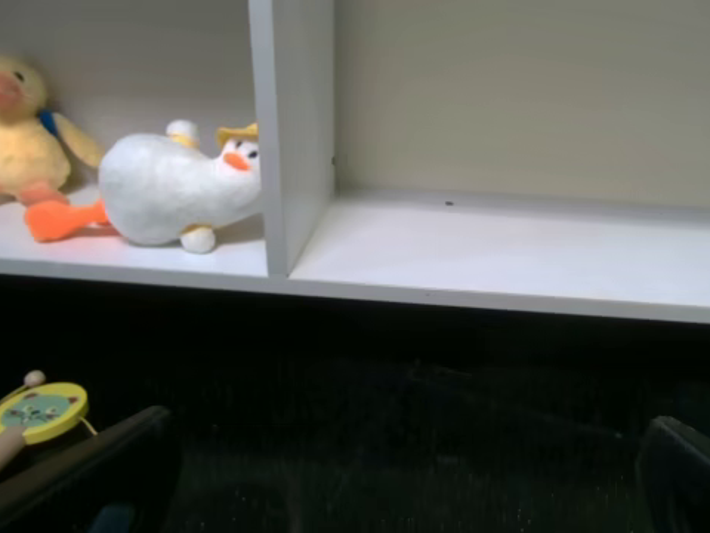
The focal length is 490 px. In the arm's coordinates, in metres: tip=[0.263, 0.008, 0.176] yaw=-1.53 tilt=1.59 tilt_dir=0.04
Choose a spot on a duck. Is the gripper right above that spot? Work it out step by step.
Duck: pixel (17, 132)
Going straight down, the gripper lands: below the image
Error right in the image ≈ -0.315 m
Error up in the image ≈ 0.306 m
Image right, in the arm's axes = (cos(yaw), sin(yaw)) = (cos(-1.53), sin(-1.53)) = (0.041, -0.999)
Image up, in the arm's axes = (-sin(yaw), cos(yaw)) = (0.999, 0.041)
Move = error right × image right + error up × image up = -0.315 × (0.041, -0.999) + 0.306 × (0.999, 0.041) = (0.293, 0.327) m
Target = tip + move = (0.263, 0.008) + (0.293, 0.327) = (0.556, 0.335) m
Length of the move = √(0.293² + 0.327²) = 0.439 m
Lined up (within 0.02 m)? 0.439 ≥ 0.02, so no
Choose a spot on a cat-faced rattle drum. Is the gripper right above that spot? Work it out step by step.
Cat-faced rattle drum: pixel (43, 409)
Going straight down, the gripper lands: below the image
Error right in the image ≈ -0.226 m
Error up in the image ≈ 0.148 m
Image right, in the arm's axes = (cos(yaw), sin(yaw)) = (cos(-1.53), sin(-1.53)) = (0.041, -0.999)
Image up, in the arm's axes = (-sin(yaw), cos(yaw)) = (0.999, 0.041)
Move = error right × image right + error up × image up = -0.226 × (0.041, -0.999) + 0.148 × (0.999, 0.041) = (0.139, 0.232) m
Target = tip + move = (0.263, 0.008) + (0.139, 0.232) = (0.402, 0.240) m
Length of the move = √(0.139² + 0.232²) = 0.270 m
Lined up (within 0.02 m)? 0.270 ≥ 0.02, so no
